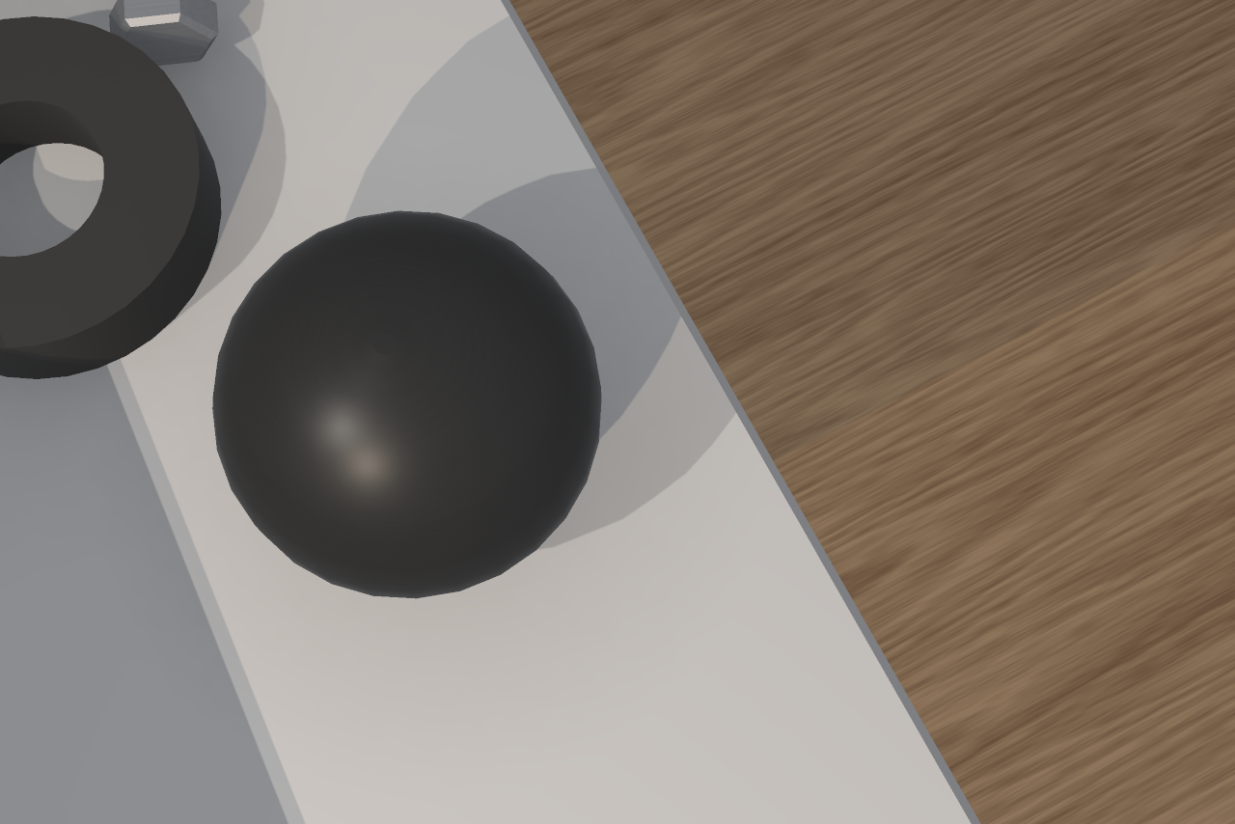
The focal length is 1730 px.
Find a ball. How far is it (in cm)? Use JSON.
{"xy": [406, 404], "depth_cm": 26.6}
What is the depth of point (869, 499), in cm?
127.0
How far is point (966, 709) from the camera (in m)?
1.227
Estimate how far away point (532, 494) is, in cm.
28.0
